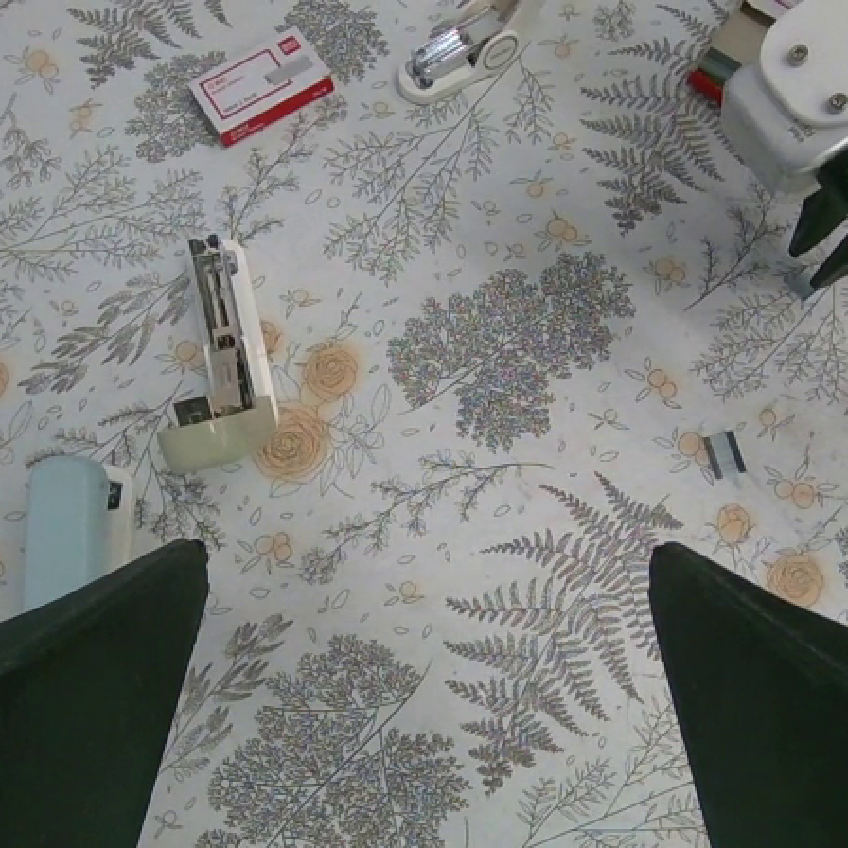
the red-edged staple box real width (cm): 4.2
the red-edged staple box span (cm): 6.7
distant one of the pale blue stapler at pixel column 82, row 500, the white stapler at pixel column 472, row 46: white stapler
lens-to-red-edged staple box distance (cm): 38.9
